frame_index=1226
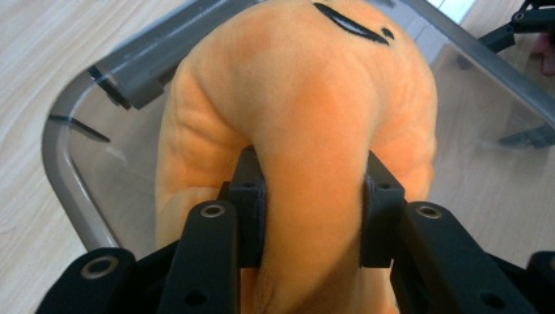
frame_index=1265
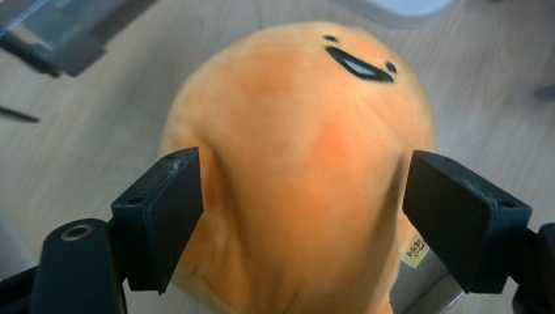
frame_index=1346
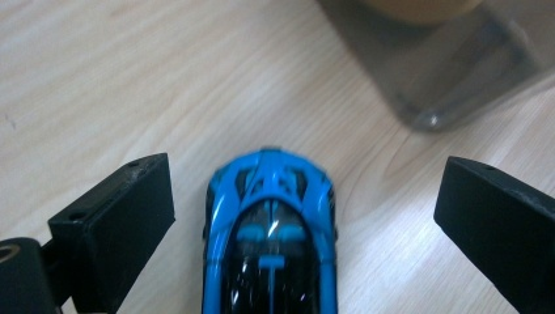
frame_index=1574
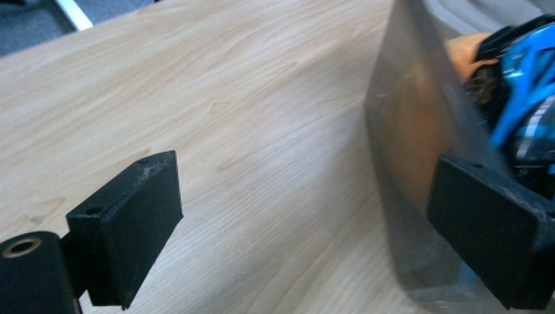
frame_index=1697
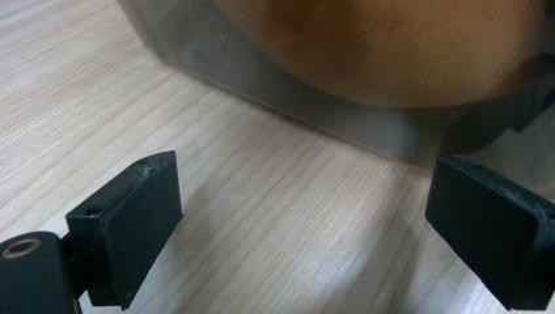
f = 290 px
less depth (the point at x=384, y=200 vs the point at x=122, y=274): The point at x=122, y=274.
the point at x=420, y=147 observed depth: 10.4 centimetres.
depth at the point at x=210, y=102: 12.3 centimetres.
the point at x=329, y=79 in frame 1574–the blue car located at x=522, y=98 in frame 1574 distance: 19.3 centimetres.
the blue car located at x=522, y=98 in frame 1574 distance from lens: 12.3 centimetres.
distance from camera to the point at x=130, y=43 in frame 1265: 22.3 centimetres.
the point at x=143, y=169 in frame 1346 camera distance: 8.3 centimetres.
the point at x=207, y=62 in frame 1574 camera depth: 30.6 centimetres.
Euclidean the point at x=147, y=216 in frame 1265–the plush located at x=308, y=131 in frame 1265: 5.9 centimetres.
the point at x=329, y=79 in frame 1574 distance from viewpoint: 30.0 centimetres.
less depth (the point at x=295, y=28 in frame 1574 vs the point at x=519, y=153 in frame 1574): The point at x=519, y=153 in frame 1574.
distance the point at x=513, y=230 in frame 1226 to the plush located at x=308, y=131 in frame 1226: 22.9 centimetres.
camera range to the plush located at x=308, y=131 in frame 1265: 10.1 centimetres.
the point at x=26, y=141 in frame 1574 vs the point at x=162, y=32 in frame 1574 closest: The point at x=26, y=141 in frame 1574.
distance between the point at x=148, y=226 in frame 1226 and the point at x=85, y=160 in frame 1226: 8.2 centimetres.
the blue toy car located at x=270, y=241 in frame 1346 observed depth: 13.5 centimetres.
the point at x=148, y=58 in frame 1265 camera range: 22.1 centimetres.
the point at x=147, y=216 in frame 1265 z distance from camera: 6.3 centimetres.
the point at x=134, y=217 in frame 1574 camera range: 7.1 centimetres.
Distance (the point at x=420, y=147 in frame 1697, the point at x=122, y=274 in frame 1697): 10.1 centimetres.
